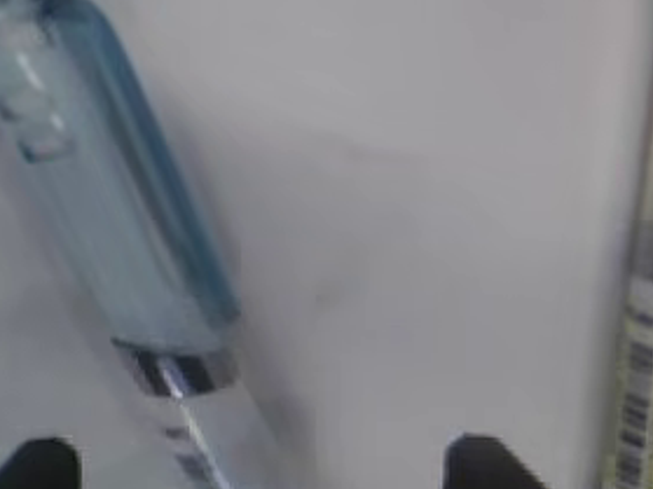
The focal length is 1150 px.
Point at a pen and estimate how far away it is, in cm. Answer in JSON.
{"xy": [40, 57], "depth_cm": 11.7}
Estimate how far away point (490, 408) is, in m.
0.149
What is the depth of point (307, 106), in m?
0.130
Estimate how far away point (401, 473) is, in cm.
14.8
